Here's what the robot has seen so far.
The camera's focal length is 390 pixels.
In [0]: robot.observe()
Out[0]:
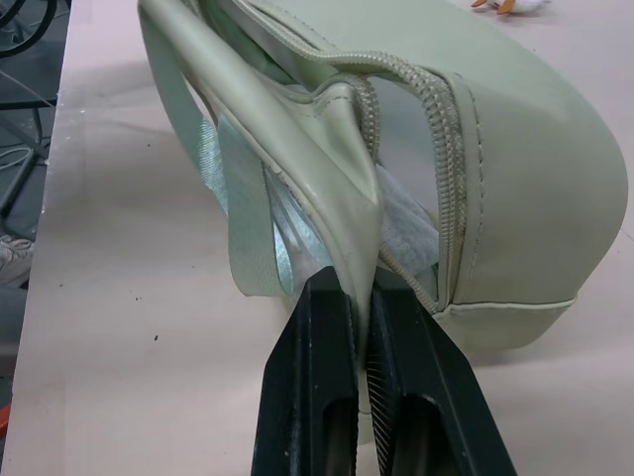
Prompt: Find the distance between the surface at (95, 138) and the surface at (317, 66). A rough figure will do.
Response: 11 inches

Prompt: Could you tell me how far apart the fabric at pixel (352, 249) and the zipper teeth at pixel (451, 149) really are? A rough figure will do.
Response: 1 inch

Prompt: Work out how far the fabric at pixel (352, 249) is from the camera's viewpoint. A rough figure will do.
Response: 3 inches

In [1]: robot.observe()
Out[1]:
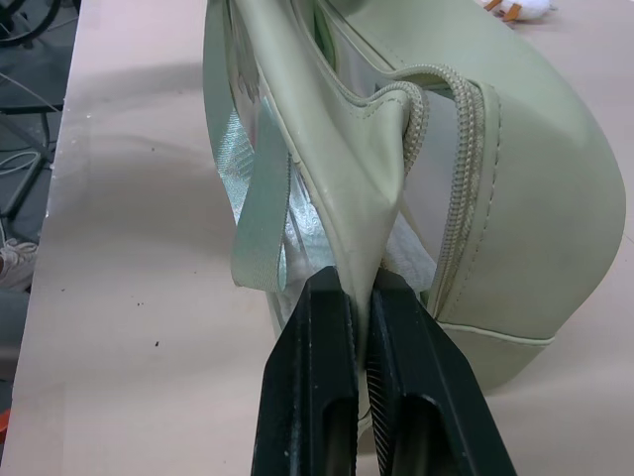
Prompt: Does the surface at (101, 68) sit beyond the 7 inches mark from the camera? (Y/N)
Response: Y

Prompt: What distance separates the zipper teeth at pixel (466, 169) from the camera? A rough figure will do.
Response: 3 inches

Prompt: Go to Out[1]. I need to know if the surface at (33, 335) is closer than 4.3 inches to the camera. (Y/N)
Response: N

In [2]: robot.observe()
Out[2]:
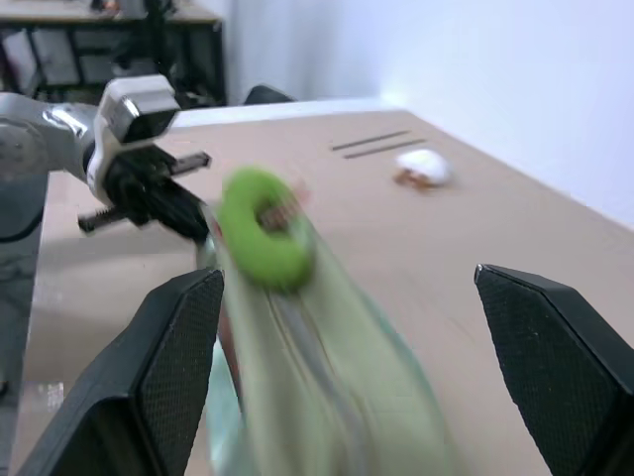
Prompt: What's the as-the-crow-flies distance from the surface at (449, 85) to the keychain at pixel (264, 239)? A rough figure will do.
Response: 29 inches

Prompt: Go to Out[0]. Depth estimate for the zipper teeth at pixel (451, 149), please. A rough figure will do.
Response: 3 inches

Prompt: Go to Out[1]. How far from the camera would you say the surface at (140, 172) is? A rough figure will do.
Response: 12 inches

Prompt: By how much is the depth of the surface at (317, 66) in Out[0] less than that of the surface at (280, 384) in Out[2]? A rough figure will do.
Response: 5 inches

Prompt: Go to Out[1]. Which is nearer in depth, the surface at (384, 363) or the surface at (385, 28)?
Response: The surface at (384, 363)

